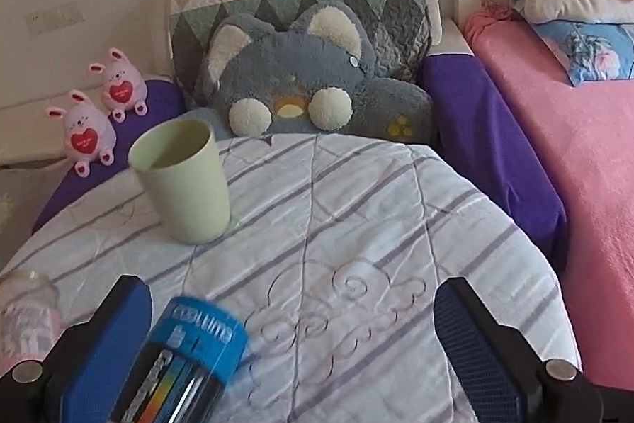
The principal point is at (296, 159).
Output the position of the black-and-blue CoolTowel canister relative to the camera: x, y, z in millimetres, axes x right, y down, z forward.
Answer: (-62, 117, 250)
how far is the cup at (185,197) from the camera along each axis (x right, y down, z forward)? give three numbers in millimetres.
Answer: (-90, 24, 370)
